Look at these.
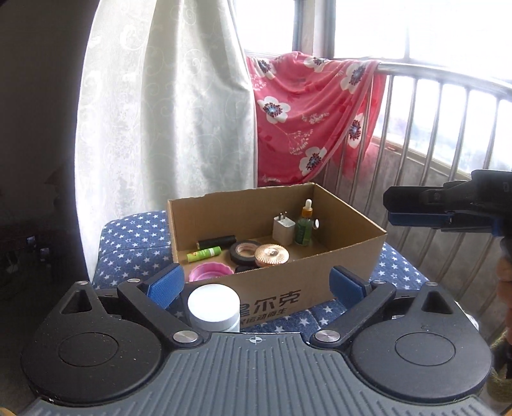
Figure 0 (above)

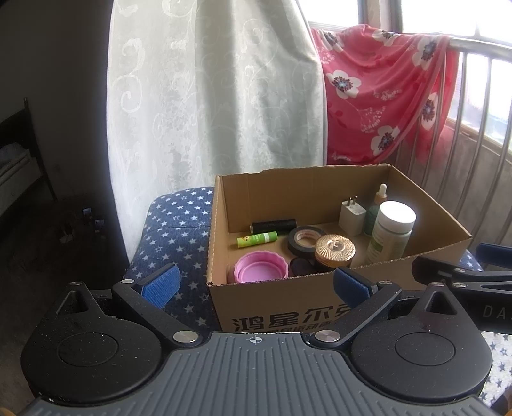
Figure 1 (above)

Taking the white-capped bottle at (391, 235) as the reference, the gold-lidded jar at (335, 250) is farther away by 4.6 centimetres.
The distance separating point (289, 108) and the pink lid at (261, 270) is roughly 91.5 centimetres.
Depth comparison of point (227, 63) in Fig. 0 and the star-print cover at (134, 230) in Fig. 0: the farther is point (227, 63) in Fig. 0.
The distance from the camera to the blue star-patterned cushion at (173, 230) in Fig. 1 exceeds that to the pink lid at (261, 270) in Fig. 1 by 10.2 centimetres.
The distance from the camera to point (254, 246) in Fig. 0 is 47.0 centimetres.
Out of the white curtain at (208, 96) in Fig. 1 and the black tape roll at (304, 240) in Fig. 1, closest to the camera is the black tape roll.
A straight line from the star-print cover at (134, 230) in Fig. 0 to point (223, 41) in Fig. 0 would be 96.0 centimetres long.
